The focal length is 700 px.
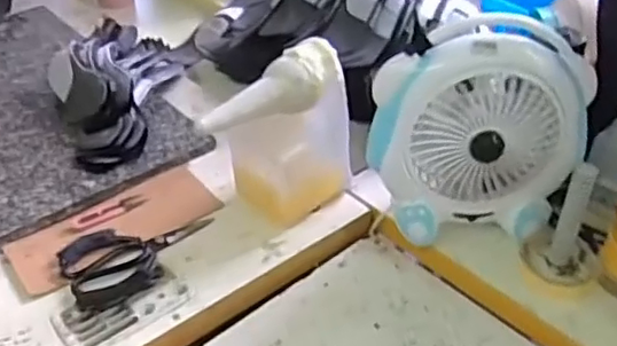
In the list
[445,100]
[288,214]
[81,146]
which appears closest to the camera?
[445,100]

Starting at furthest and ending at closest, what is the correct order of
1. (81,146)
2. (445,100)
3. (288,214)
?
1. (81,146)
2. (288,214)
3. (445,100)

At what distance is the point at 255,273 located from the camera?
82.2 centimetres

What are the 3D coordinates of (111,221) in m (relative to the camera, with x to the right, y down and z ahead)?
(-0.248, 0.061, 0.882)

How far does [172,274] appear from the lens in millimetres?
818

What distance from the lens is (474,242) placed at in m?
0.826

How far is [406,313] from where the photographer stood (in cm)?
80.2

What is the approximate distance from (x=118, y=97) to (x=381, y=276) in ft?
1.433

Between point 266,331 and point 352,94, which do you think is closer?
point 266,331

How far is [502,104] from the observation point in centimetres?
75.3

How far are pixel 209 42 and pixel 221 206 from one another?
0.434 metres

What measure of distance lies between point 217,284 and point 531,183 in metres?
0.389

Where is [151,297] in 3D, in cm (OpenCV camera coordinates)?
(-17.6, 14.0, 78.8)

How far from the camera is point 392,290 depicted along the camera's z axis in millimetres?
829

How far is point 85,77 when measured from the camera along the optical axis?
1006 millimetres

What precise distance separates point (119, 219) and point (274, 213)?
197 mm

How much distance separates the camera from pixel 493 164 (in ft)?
2.591

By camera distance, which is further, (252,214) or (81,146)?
(81,146)

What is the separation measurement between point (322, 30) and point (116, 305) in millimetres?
511

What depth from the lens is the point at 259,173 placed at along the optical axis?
0.850m

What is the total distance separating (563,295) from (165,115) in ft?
1.989

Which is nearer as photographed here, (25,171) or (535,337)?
(535,337)

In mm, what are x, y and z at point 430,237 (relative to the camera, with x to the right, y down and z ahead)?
(147, 78, 833)
